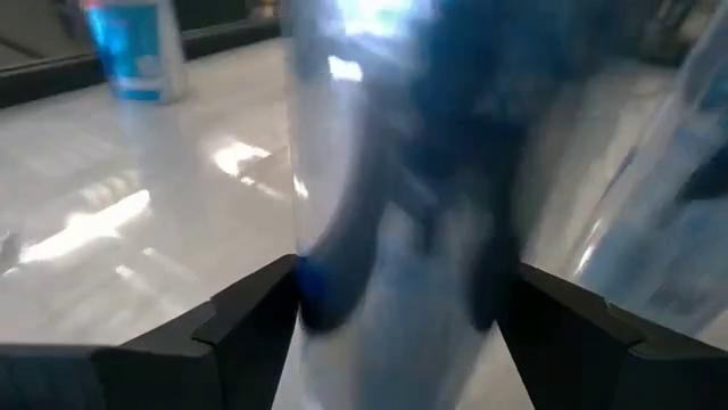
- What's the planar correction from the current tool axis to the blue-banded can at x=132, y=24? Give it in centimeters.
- 16.0 centimeters to the left, 8.6 centimeters up.
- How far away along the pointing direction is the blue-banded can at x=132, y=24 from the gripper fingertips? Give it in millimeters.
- Around 161 millimeters.
